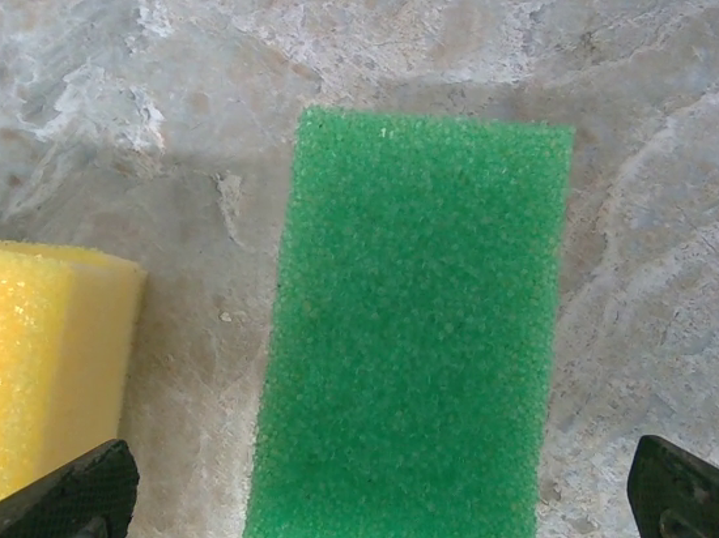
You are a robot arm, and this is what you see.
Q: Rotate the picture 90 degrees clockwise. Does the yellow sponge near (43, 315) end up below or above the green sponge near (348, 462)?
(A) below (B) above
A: B
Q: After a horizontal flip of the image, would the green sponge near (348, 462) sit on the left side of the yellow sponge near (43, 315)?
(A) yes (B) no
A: A
